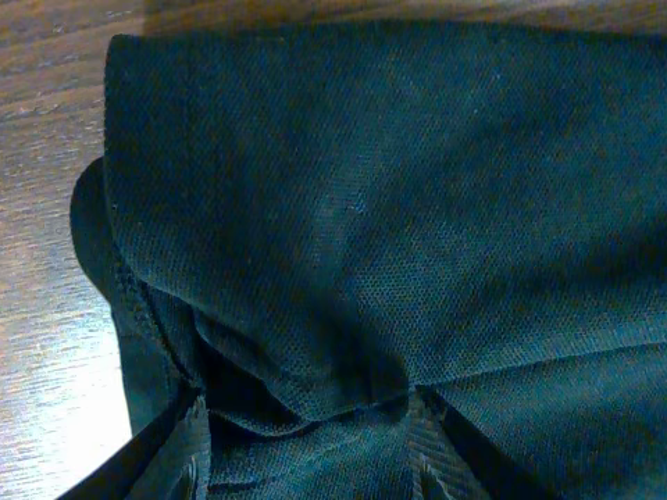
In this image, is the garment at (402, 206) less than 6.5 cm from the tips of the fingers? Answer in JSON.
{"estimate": true}

